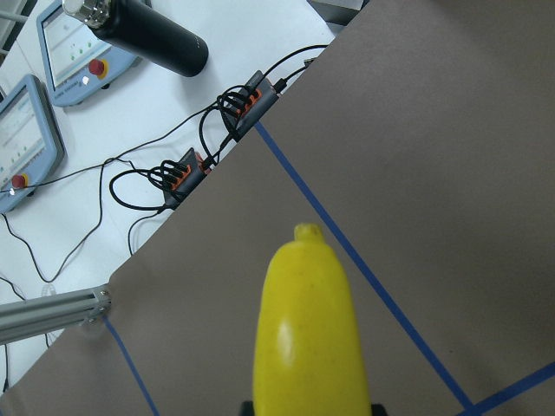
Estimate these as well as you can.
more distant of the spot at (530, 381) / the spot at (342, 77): The spot at (342, 77).
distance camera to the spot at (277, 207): 511 millimetres.
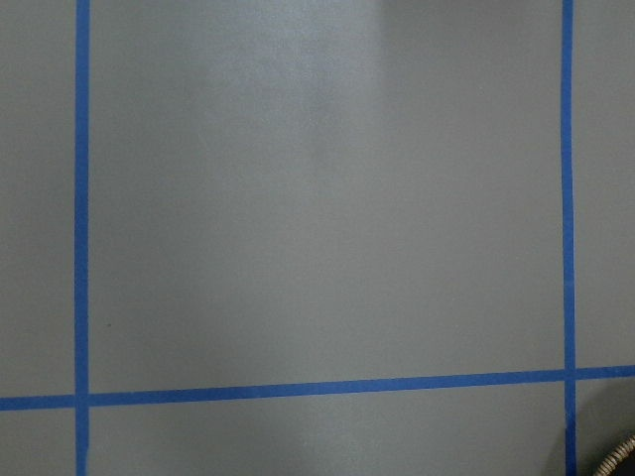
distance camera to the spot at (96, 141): 353 millimetres.
